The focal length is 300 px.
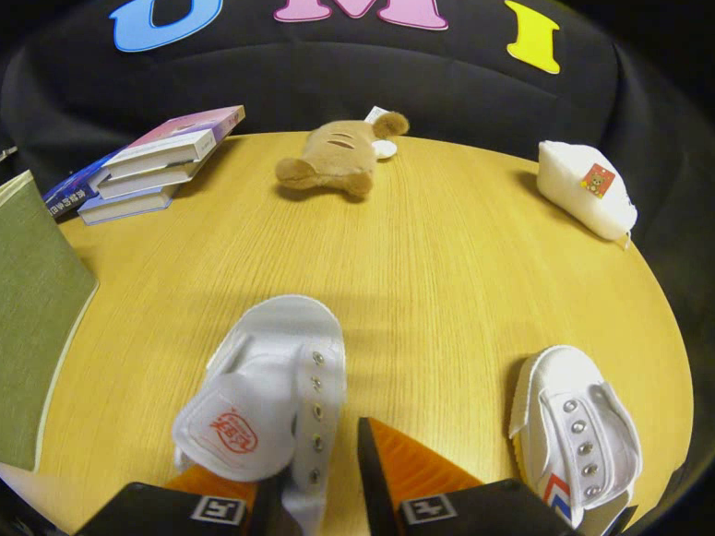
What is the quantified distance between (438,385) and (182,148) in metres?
0.40

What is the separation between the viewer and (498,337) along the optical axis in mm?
231

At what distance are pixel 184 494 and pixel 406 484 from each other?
0.239 feet

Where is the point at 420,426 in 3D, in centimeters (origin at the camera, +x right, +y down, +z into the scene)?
(4.5, 12.1, 17.5)

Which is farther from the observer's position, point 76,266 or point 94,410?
point 76,266

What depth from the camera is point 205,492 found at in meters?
0.06

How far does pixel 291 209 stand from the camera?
0.35m

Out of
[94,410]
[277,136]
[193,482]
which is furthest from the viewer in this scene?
[277,136]

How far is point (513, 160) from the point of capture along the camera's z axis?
550mm

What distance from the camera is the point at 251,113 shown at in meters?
0.58

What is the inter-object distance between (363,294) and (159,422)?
20.9cm

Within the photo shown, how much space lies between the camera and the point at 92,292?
245mm

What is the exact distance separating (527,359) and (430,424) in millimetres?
107

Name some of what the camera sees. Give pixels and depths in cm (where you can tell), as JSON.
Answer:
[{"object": "white pouch", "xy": [583, 191]}, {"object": "plush toy", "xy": [339, 154], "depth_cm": 34.8}, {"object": "table", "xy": [449, 265], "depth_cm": 29.2}]

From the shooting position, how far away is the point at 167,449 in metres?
0.15

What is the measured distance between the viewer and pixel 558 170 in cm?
35.1

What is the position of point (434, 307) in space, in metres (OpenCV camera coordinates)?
(0.066, 0.038, 0.251)

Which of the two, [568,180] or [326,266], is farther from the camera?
[568,180]
